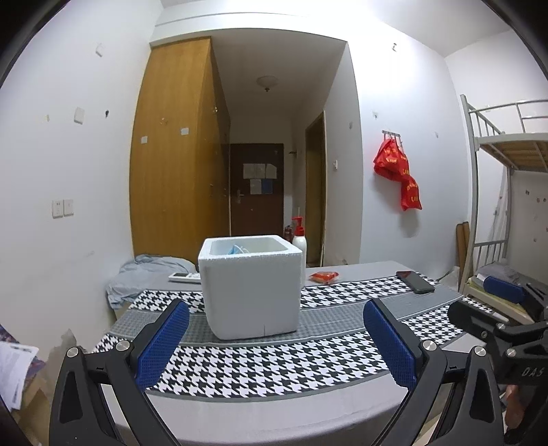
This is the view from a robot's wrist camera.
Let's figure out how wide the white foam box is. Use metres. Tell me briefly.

The white foam box: about 0.169 meters.

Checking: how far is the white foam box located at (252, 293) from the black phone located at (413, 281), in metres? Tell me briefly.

They're about 0.527 meters apart.

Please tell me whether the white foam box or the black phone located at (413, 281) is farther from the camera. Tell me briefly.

The farther one is the black phone.

